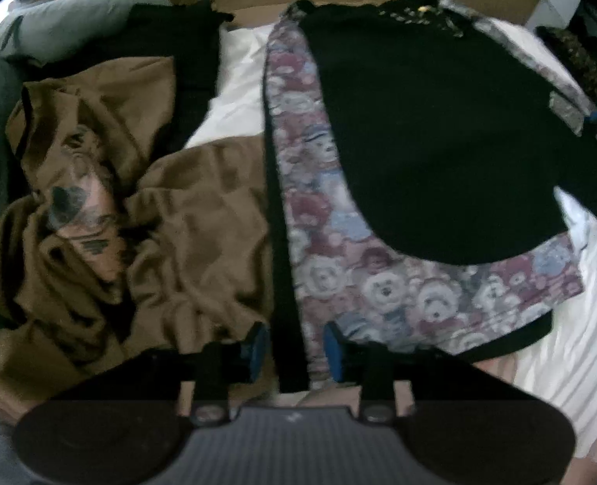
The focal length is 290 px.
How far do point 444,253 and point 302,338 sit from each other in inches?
5.84

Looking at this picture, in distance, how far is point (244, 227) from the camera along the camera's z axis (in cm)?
24.5

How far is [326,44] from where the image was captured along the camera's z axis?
11.92 inches

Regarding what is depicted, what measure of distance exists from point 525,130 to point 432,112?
13.8 cm

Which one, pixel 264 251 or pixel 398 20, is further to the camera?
pixel 398 20

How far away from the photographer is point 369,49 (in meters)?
0.302

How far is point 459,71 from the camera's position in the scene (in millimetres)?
303

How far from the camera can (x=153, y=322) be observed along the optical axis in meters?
0.201

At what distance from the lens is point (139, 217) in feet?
0.772

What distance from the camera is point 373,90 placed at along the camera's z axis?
0.932 feet

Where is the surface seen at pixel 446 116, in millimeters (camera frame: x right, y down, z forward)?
(170, -148, 277)

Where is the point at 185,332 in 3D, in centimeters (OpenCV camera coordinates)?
(-8.8, 6.9, 20.2)

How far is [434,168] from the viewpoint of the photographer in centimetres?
25.8

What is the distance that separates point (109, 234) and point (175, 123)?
0.447 feet

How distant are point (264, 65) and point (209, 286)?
0.866ft

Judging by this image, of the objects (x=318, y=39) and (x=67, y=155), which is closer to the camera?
(x=67, y=155)

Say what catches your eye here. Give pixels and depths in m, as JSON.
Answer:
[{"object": "teddy-bear print cloth", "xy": [379, 286], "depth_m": 0.239}, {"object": "black garment", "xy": [445, 141], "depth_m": 0.267}, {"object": "crumpled brown garment", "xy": [172, 228], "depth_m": 0.236}]
